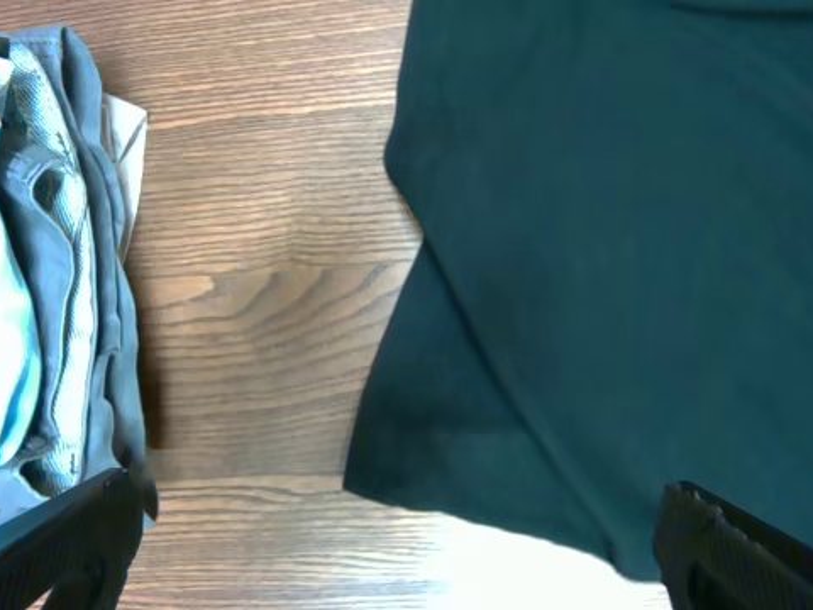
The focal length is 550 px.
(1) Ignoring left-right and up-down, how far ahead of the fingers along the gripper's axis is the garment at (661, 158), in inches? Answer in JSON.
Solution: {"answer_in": 9}
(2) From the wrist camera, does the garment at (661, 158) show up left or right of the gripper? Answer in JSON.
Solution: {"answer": "right"}
